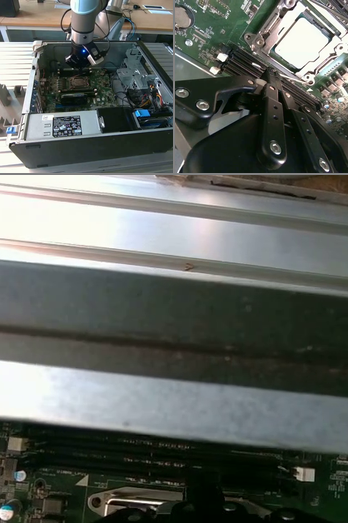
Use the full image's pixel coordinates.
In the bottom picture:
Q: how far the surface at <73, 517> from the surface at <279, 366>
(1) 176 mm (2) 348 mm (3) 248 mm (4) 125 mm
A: 1
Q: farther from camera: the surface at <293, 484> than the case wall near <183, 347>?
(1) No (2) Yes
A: 2
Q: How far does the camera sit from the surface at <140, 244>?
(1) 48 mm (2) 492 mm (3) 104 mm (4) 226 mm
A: 4
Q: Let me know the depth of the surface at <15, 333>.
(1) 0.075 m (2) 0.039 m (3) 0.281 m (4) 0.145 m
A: 2
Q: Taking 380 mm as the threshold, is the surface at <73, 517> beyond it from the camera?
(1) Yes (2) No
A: 2
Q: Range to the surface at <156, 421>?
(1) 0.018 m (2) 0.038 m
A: 2
